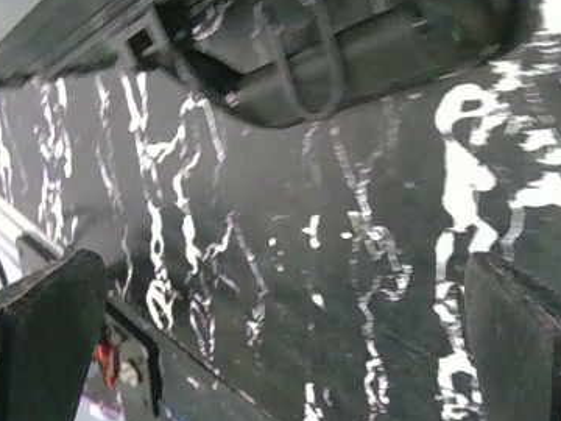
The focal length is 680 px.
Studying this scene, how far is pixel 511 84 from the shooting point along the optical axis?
199 millimetres

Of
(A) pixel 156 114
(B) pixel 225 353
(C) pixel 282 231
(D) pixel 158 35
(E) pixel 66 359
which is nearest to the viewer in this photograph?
(E) pixel 66 359

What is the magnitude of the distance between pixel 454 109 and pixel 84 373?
0.461 ft

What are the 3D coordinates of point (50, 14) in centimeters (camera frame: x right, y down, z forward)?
(-7.7, -6.5, 22.7)

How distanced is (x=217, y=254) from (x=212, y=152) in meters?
0.059

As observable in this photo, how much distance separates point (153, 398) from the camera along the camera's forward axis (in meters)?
0.482

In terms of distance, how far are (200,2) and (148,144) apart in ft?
0.481

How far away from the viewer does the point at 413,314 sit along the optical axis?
0.869 feet

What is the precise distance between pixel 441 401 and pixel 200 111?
0.171 m

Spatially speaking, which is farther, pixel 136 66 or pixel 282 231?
pixel 282 231

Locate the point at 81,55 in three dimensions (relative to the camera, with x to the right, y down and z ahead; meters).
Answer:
(-0.084, -0.066, 0.288)

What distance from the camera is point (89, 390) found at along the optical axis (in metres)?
0.586

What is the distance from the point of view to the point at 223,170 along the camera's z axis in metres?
0.328

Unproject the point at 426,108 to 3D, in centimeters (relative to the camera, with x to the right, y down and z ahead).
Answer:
(4.9, -3.5, 22.6)

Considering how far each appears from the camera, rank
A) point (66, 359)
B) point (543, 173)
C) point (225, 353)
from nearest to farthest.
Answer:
point (66, 359), point (543, 173), point (225, 353)

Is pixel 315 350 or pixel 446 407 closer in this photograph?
pixel 446 407

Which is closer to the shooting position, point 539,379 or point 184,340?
point 539,379

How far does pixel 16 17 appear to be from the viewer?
223mm

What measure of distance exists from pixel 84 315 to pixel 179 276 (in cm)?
25.8

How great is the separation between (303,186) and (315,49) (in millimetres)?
80

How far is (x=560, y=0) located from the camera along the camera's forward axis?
7.07 inches

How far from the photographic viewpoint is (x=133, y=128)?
14.96 inches

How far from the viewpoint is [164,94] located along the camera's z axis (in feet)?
1.130
